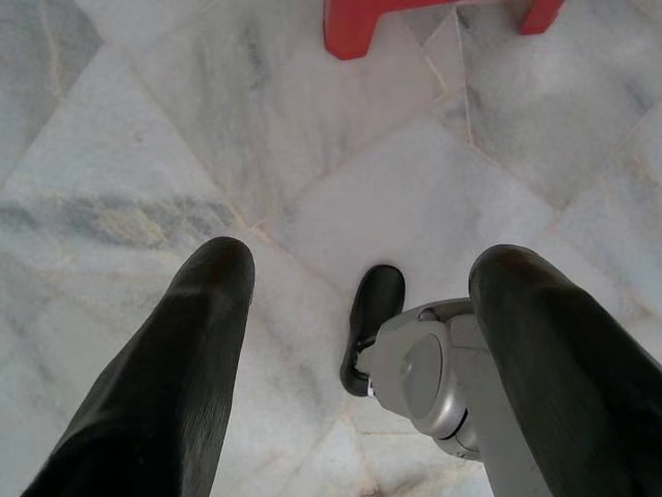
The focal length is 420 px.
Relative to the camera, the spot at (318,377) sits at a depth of 64 centimeters.
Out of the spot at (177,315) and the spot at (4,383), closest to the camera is the spot at (177,315).
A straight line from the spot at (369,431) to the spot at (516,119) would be 53 centimeters long.
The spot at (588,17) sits 64 centimeters from the camera.
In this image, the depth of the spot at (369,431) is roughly 64 centimeters.
